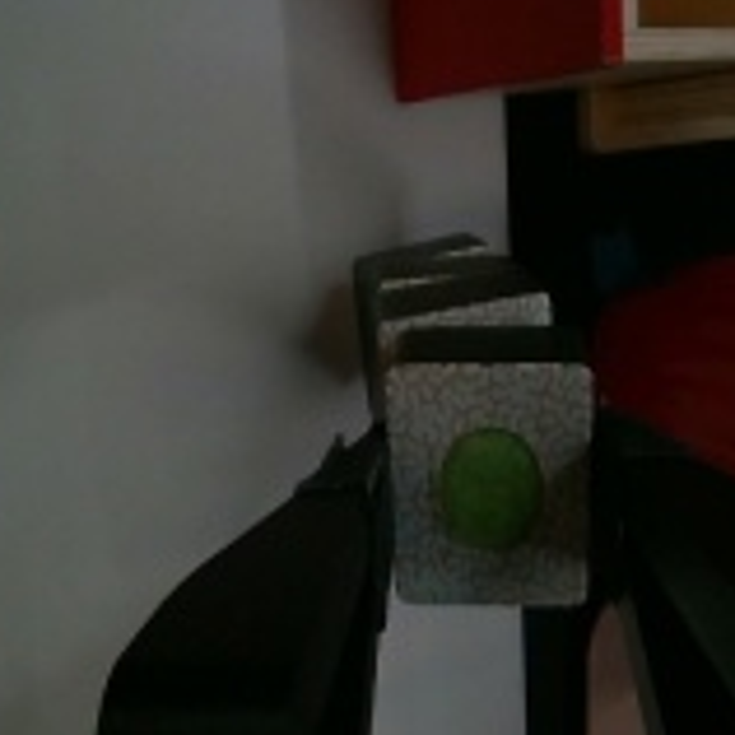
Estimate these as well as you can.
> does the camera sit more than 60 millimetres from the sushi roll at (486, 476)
Yep
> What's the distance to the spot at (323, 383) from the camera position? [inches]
9.1 inches
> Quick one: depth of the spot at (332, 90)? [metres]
0.221 metres
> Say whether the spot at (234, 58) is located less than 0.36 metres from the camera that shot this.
Yep
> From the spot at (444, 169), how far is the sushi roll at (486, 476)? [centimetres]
13.8 centimetres
